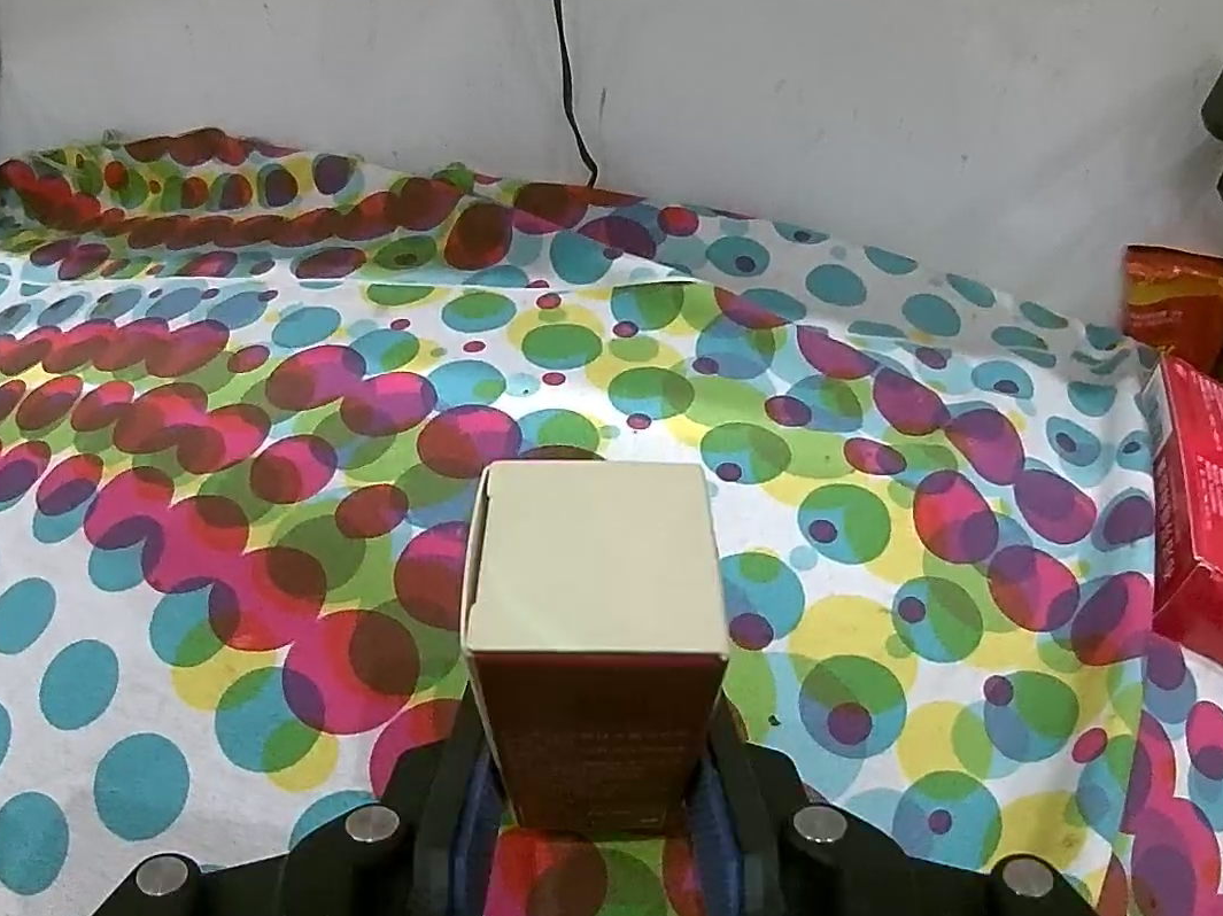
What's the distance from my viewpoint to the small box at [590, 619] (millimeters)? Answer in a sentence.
It's about 73 millimetres away.
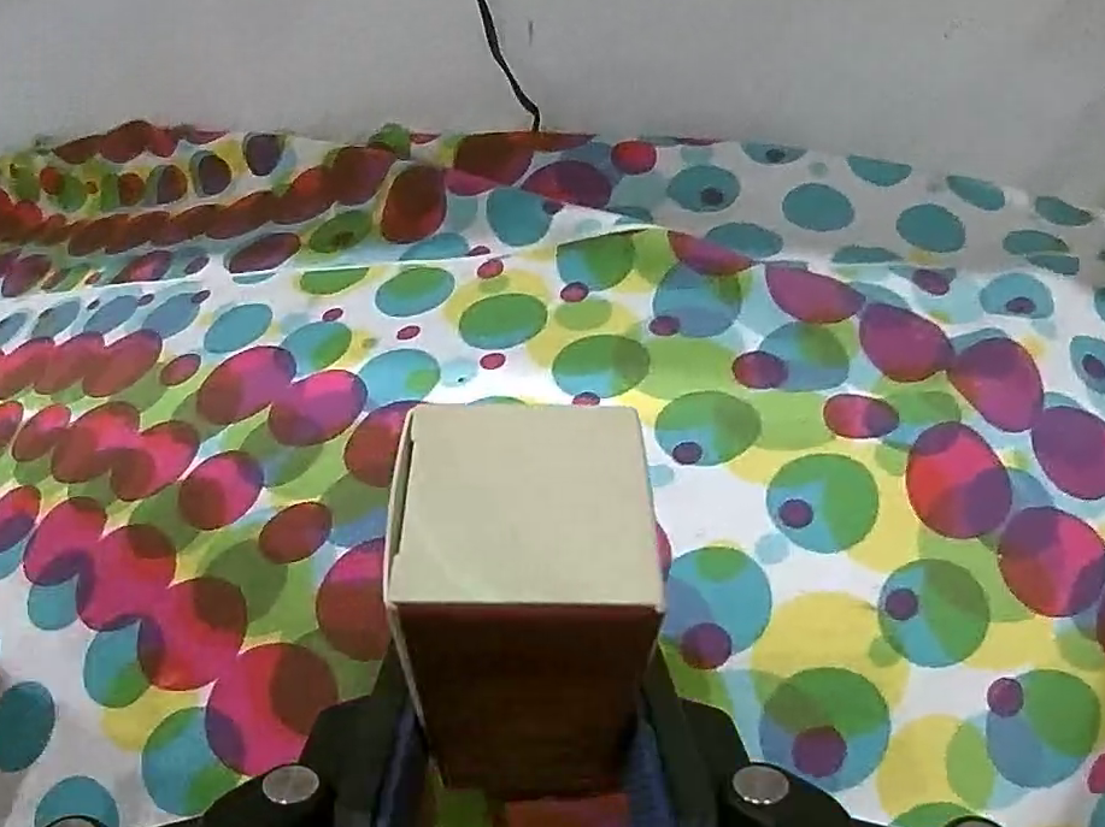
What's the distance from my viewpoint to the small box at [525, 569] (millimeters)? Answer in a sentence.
It's about 74 millimetres away.
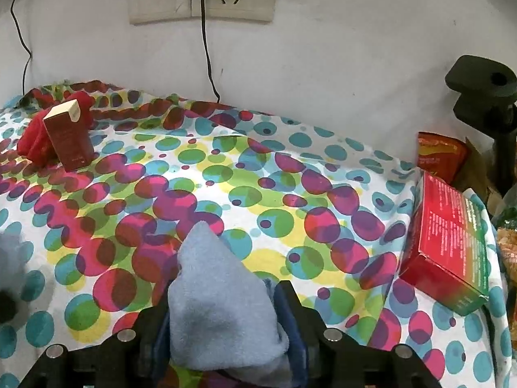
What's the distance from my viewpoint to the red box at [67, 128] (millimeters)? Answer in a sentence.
It's about 173 millimetres away.
